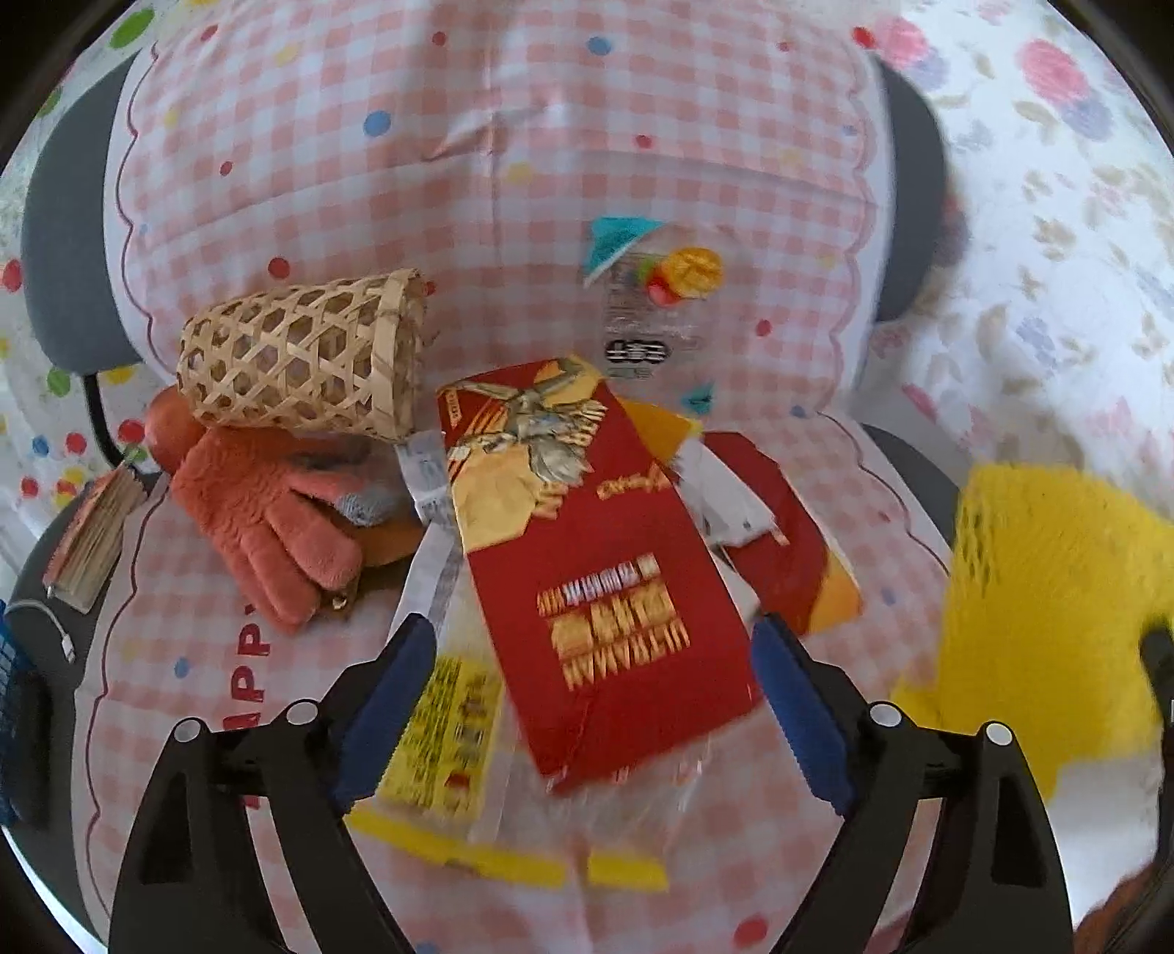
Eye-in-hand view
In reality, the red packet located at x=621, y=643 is eight centimetres wide.
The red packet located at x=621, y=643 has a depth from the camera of fourteen centimetres.
